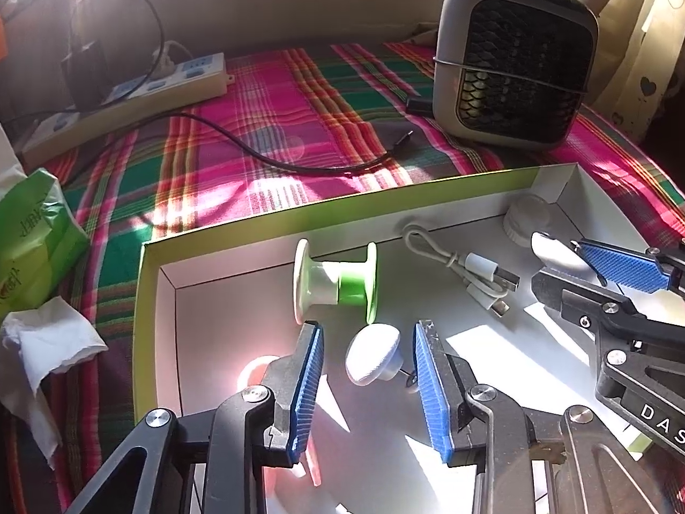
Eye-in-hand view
the depth at the small white knob located at (372, 355)?
[A] 0.205 m [B] 0.108 m [C] 0.388 m [D] 0.735 m
-> B
Could you check which is nearer to the camera, the green-and-white spool located at (337, 284) or the power strip located at (152, 88)?
[A] the green-and-white spool [B] the power strip
-> A
I'm about to grab the small white knob located at (372, 355). How wide is it? Answer in m.
-> 0.019 m
